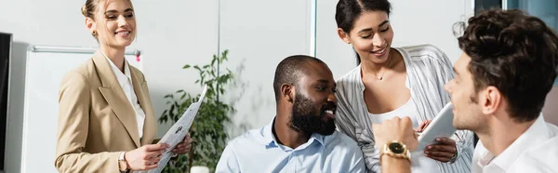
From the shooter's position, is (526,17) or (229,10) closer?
(526,17)

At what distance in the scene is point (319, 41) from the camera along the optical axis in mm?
3457

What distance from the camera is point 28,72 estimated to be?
4094 mm

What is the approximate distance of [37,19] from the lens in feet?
14.0

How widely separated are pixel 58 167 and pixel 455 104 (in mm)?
1191

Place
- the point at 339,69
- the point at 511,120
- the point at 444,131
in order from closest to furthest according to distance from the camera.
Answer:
1. the point at 511,120
2. the point at 444,131
3. the point at 339,69

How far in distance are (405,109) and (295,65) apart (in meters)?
0.40

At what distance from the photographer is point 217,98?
15.3 ft

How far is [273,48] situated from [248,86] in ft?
1.17

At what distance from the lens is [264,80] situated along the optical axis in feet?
14.6

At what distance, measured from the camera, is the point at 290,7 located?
447 centimetres

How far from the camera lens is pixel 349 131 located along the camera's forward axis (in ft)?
7.22

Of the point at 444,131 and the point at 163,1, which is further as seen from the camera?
the point at 163,1

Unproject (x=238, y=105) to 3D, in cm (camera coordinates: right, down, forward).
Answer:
(-30, 14, 465)

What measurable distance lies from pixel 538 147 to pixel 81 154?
125 cm

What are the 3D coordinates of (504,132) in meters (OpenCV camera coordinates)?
(0.50, 0.10, 1.41)

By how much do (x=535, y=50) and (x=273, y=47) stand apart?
3134mm

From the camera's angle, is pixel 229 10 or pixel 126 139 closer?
pixel 126 139

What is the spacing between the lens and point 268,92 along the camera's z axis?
4.45 metres

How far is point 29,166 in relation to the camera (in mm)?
4016

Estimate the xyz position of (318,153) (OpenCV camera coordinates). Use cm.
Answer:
(13, 23, 216)

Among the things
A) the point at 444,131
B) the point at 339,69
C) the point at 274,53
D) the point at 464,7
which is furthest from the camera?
the point at 274,53

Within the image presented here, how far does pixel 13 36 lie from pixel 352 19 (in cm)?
283
